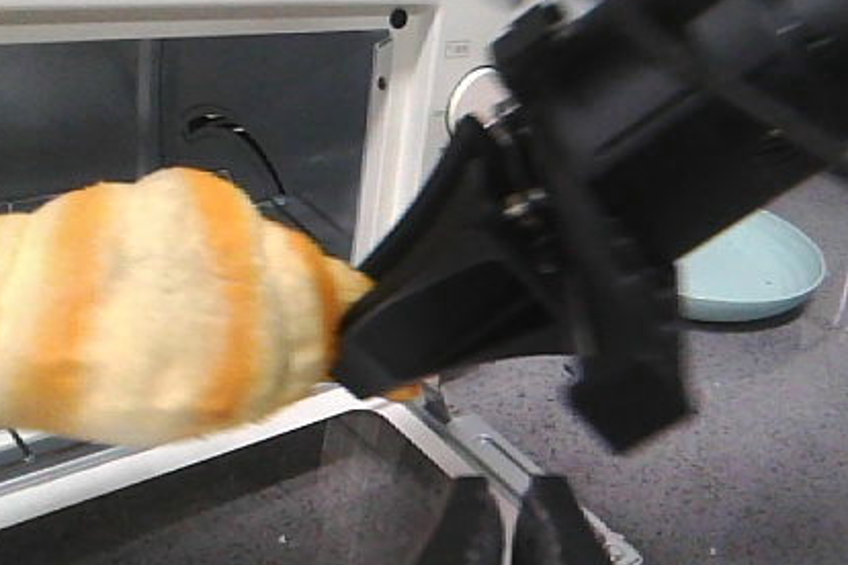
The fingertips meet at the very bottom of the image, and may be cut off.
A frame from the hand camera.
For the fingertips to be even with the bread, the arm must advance 0.119 m.
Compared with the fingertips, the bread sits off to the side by 0.092 m left.
